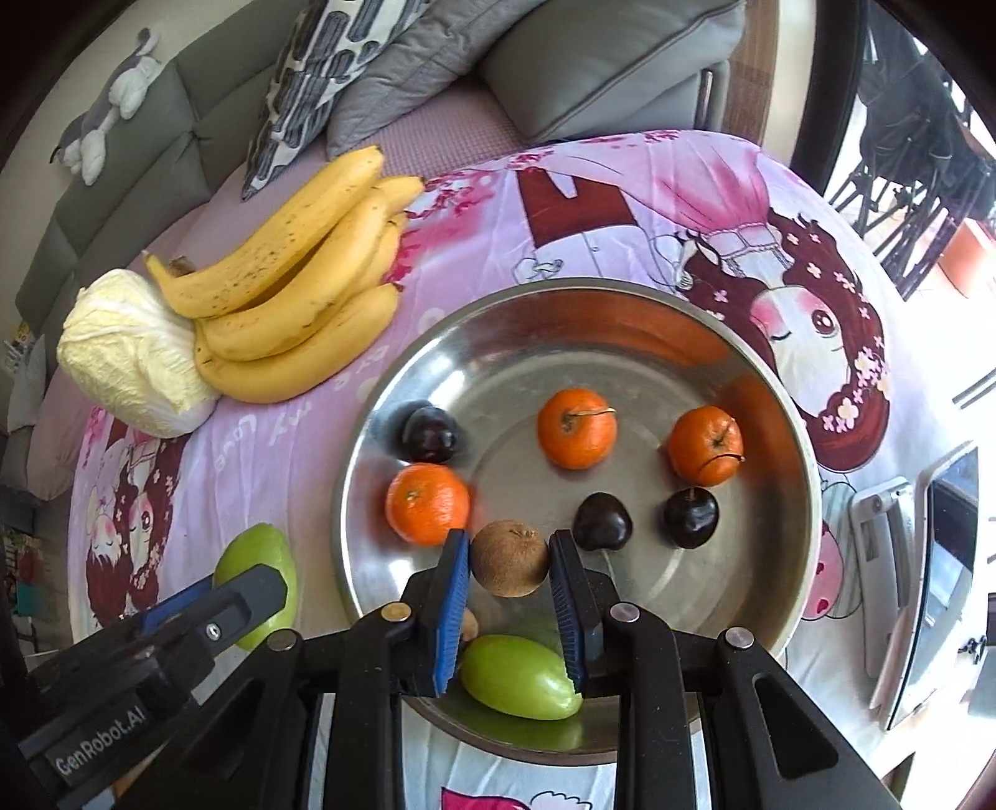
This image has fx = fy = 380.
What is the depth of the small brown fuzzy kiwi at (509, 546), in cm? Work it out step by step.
Real span: about 2.5 cm
Edge pixels: (509, 519), (509, 598)
Span in pixels = 598 - 519 = 79 px
Depth = focal length * real span / span in pixels = 380 * 2.5 / 79 = 12.0 cm
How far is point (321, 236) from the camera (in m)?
0.200
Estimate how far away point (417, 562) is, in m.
0.189
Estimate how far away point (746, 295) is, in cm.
19.4
